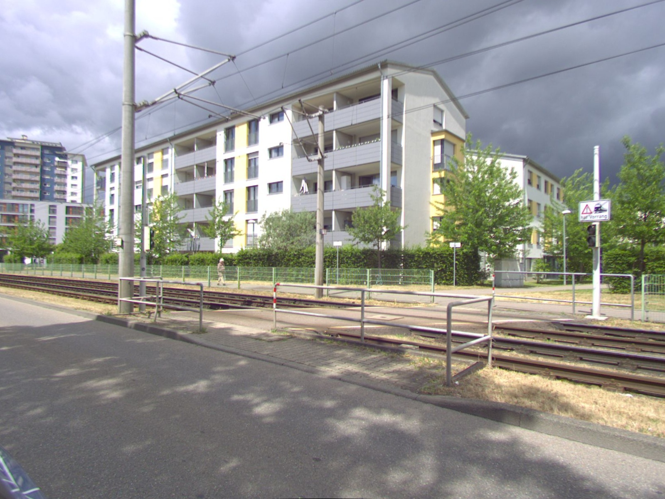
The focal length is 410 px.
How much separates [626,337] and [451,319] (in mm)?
3496

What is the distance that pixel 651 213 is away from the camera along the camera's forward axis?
17.8m

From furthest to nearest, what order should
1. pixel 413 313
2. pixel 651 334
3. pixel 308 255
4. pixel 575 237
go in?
1. pixel 575 237
2. pixel 308 255
3. pixel 413 313
4. pixel 651 334

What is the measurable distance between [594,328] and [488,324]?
2454 millimetres

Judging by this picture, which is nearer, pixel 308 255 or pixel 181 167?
pixel 308 255

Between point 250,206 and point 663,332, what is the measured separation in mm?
29702

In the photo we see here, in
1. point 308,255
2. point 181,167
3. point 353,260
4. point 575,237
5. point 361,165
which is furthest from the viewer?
point 181,167

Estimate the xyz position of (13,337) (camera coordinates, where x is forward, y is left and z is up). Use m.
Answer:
(8.03, 6.24, -1.68)

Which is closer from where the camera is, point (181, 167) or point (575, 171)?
point (575, 171)

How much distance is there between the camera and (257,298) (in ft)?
54.2

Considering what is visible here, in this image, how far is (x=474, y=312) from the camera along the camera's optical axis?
37.8ft

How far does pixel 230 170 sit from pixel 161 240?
857 centimetres

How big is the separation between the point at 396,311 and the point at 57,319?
8776mm

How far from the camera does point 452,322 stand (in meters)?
9.69

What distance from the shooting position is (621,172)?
59.8 ft

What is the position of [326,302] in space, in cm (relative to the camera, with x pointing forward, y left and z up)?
(1556, 23, -192)

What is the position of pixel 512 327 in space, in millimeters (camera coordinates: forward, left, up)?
(9126, -3936, -1640)

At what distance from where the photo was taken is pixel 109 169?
52871 mm

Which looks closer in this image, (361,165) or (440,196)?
(361,165)

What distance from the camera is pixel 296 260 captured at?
24763 millimetres

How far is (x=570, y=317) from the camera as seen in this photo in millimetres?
10360

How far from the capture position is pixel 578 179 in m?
33.7

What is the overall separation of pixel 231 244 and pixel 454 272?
2012 centimetres
